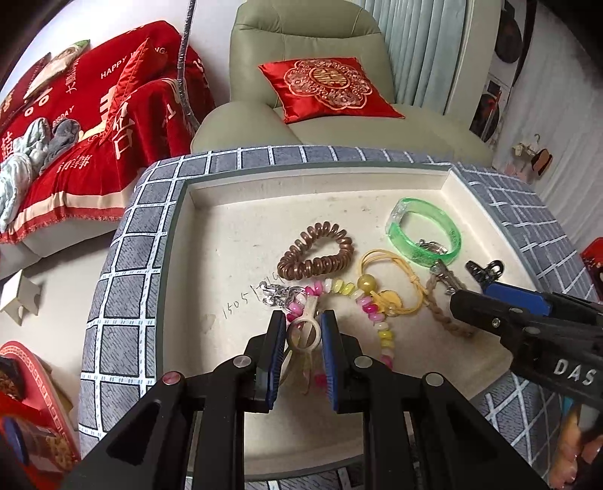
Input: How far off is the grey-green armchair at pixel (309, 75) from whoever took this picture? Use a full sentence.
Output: The grey-green armchair at pixel (309, 75) is at a depth of 60.8 cm.
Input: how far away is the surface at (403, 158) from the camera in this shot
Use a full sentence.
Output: In camera coordinates, the surface at (403, 158) has a depth of 29.0 cm.
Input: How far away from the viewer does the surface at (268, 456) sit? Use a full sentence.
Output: Seen from the camera, the surface at (268, 456) lies at a depth of 9.1 cm.
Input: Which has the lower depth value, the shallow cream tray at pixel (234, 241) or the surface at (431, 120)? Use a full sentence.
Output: Of the surface at (431, 120) and the shallow cream tray at pixel (234, 241), the one nearer the lens is the shallow cream tray at pixel (234, 241).
